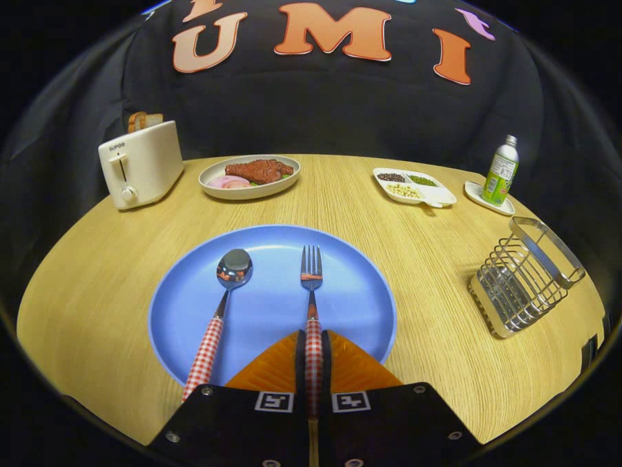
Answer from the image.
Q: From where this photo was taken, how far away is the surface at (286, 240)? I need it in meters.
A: 0.256 meters
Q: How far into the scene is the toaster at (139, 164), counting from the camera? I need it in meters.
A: 0.294 meters
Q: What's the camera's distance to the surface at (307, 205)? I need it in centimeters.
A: 35.8 centimeters
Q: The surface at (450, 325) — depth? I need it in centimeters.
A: 17.2 centimeters
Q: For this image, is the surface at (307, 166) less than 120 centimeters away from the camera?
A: yes
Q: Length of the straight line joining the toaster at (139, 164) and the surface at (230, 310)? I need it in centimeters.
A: 33.9 centimeters
